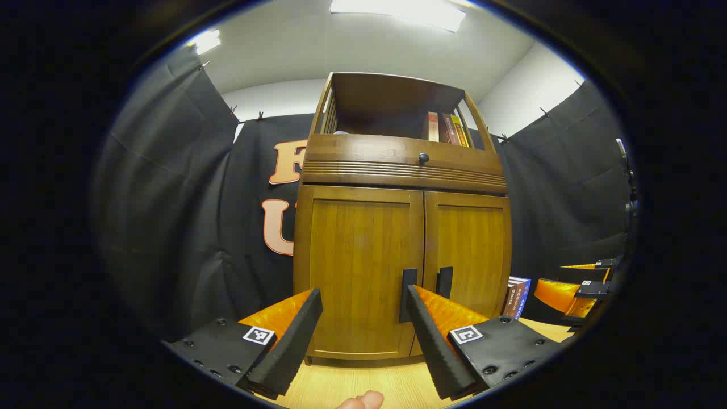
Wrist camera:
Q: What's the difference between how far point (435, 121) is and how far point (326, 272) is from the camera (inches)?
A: 11.2
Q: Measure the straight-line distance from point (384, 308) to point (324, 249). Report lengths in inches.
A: 7.5
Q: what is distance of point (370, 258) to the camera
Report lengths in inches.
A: 13.7
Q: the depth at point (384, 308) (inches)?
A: 12.7
